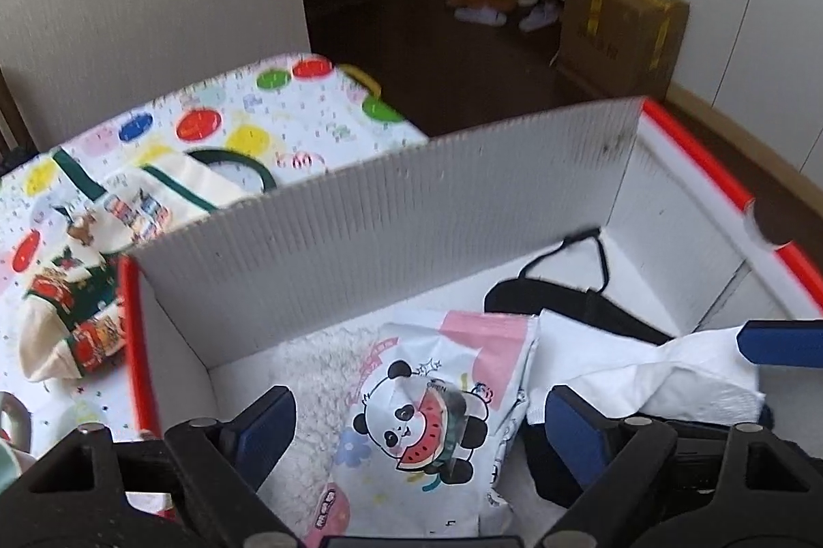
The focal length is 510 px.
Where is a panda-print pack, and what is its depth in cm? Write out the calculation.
Position in the image: (435, 410)
Endpoints: (347, 422), (508, 447)
Span in pixels = √((508 - 347)² + (447 - 422)²) = 163 px
Actual span ≈ 6.7 cm
Depth = focal length · actual span / span in pixels = 510 · 6.7 / 163 = 21.0 cm
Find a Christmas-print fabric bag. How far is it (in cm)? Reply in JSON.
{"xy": [166, 204], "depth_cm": 31.8}
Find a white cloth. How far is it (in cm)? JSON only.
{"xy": [697, 377], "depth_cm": 17.8}
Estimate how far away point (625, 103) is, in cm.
24.2
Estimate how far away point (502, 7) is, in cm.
201.0
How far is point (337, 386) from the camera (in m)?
0.234
